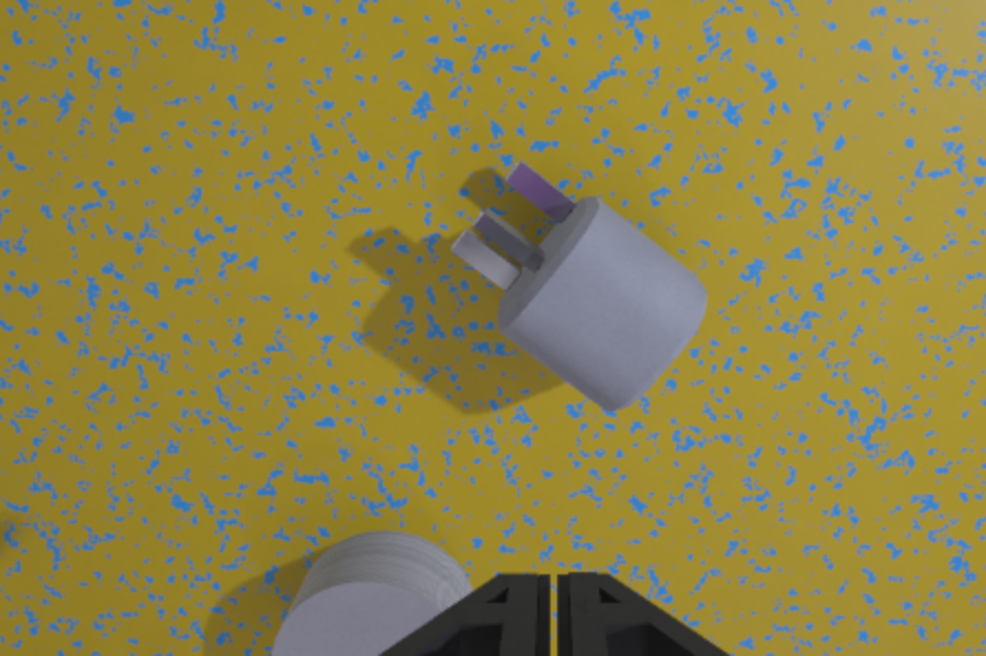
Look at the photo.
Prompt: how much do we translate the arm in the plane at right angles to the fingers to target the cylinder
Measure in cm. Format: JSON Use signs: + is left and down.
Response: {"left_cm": 4.7, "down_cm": 6.5}

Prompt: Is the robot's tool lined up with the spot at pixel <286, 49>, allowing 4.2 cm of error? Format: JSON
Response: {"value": false}

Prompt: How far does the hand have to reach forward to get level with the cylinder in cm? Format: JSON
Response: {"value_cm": 9.0}

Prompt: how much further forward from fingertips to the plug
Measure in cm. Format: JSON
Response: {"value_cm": 7.4}

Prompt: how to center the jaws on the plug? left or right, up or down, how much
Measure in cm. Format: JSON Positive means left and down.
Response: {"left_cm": -0.7, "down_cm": -1.9}

